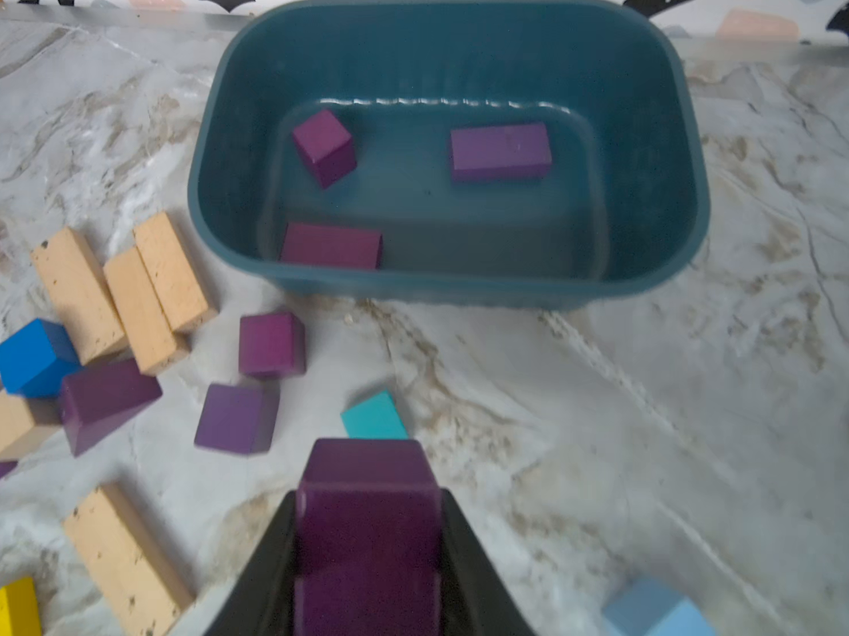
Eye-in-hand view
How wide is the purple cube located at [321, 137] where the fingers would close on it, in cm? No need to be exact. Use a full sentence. To grasp the purple cube located at [321, 137], the gripper must open about 3 cm.
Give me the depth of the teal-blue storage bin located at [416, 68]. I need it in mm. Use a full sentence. Seen from the camera, the teal-blue storage bin located at [416, 68] lies at a depth of 254 mm.
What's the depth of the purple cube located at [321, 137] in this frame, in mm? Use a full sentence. The purple cube located at [321, 137] is at a depth of 239 mm.
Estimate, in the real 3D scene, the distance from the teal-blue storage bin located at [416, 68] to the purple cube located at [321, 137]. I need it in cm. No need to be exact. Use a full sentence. The 3D distance between the teal-blue storage bin located at [416, 68] and the purple cube located at [321, 137] comes to 8 cm.
